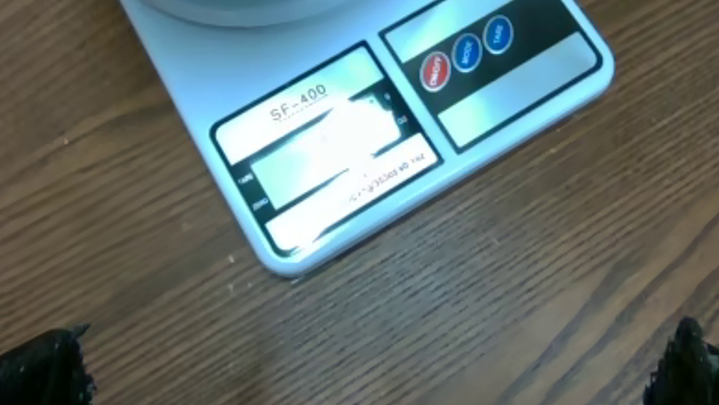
the scale at [398, 113] left-right offset from the gripper axis (centimeters)	right by 0.7
TCP advance needed to reach the scale at [398, 113] (centimeters)	13.5
